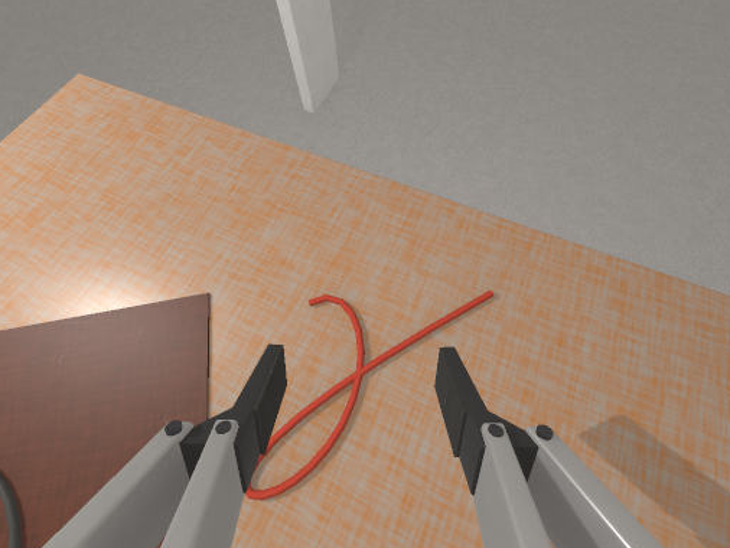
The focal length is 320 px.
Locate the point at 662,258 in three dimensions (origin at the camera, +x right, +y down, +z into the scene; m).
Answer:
(1.156, -0.058, 1.216)

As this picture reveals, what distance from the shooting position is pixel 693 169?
1.367 meters

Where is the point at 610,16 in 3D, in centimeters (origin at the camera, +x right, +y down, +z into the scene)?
(140.1, -146.4, 178.7)

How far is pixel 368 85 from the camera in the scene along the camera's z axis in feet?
5.431

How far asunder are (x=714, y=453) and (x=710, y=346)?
69mm

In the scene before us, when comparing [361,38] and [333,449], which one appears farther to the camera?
[361,38]

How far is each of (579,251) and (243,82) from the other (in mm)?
1956

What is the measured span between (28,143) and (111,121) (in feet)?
0.274

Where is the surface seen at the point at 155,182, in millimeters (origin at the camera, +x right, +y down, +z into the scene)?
(-196, -85, 296)

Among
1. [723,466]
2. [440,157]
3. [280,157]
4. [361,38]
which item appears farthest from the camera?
[361,38]

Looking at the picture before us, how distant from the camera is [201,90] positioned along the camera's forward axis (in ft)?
5.571

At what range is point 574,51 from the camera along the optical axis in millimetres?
1689

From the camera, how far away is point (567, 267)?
0.806 ft

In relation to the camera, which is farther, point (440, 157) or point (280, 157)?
point (440, 157)

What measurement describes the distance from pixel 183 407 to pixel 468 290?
21.9 cm

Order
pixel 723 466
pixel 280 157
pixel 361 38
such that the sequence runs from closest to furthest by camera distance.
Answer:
pixel 723 466 → pixel 280 157 → pixel 361 38

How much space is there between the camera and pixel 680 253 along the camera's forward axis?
4.009 ft

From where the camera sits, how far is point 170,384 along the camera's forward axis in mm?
223

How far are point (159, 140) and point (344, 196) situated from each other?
20.1cm

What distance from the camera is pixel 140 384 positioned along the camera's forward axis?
0.224 meters

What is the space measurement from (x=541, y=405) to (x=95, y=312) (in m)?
0.336

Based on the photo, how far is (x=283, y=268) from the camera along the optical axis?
0.256 metres
